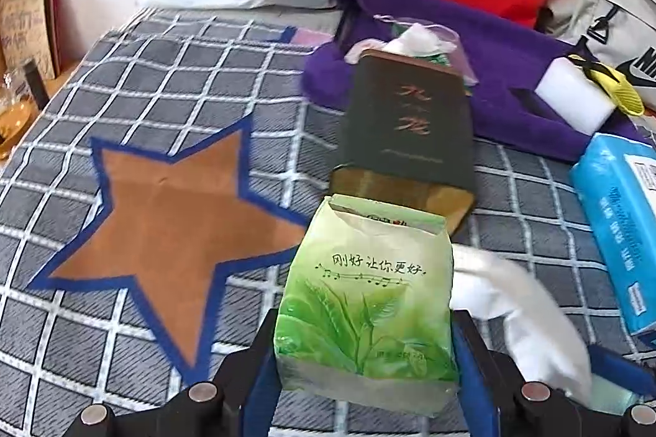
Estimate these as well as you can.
Does a band rising from the image's bottom edge touch the orange star at <182, 220> before it touches the green pack at <361, 329>?
Answer:
no
Does dragging the orange star at <182, 220> leftward take it away from the middle of the image?
Answer:
yes
Seen from the camera, does reaching the green pack at <361, 329> from its right put the hand between the orange star at <182, 220> and the green pack at <361, 329>?
Answer:
no
Viewed from the camera, which direction does the green pack at <361, 329> move if it trades places with the blue tissue pack at <655, 254>: left or right?
Answer:
right
With the camera turning rightward, would whatever is at the centre of the current view leave the shot later or earlier than the blue tissue pack at <655, 254>?
Answer:
earlier
